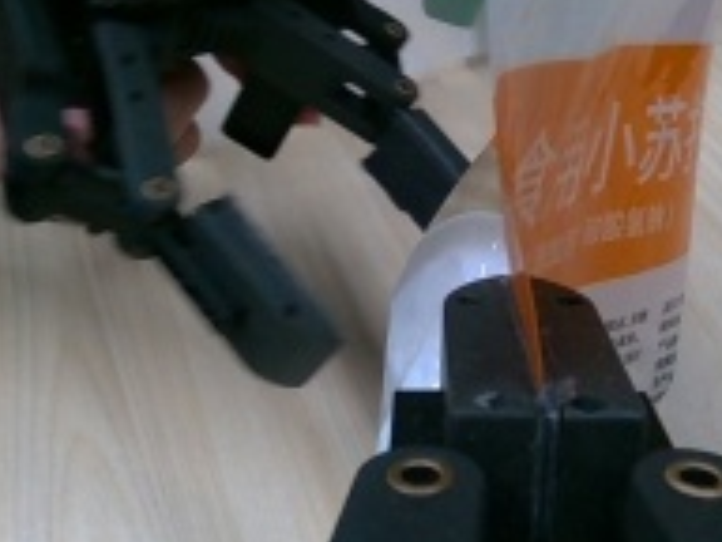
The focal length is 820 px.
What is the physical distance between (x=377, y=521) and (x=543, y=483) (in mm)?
20

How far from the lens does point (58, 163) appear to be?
166 millimetres

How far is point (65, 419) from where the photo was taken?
0.866ft

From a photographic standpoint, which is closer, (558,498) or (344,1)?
(558,498)

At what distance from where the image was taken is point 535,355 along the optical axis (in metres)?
0.085

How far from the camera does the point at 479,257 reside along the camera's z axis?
0.436 ft

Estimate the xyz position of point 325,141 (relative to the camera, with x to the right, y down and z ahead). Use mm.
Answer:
(-14, -54, 341)

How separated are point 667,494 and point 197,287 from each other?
0.422 ft

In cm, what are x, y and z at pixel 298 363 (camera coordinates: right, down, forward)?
(-1.2, 1.9, 17.1)

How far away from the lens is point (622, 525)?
0.235 feet

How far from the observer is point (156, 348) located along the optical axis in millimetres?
278

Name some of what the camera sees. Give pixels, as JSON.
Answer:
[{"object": "orange-and-white snack bag", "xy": [599, 114]}]

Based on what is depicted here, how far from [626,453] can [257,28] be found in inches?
6.71

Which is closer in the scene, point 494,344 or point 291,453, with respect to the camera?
point 494,344

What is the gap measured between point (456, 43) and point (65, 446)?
0.716ft

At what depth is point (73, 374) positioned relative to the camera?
0.277m

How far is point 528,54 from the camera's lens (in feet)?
0.295

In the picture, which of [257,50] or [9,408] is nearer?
[257,50]
